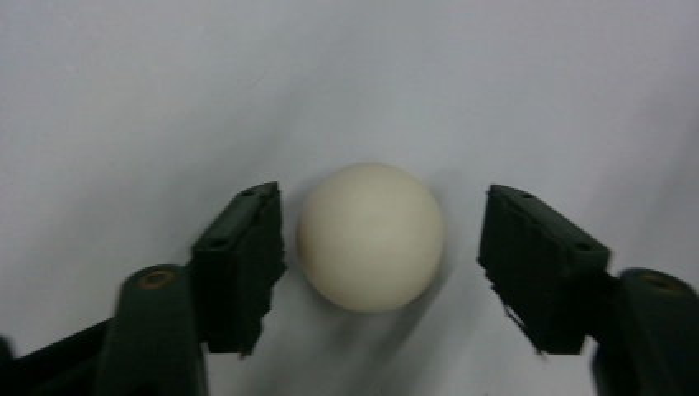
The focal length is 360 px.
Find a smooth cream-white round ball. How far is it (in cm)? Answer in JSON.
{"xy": [370, 231], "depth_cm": 8.0}
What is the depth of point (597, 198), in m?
0.13
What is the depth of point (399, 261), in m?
0.08
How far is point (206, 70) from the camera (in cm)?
12.7
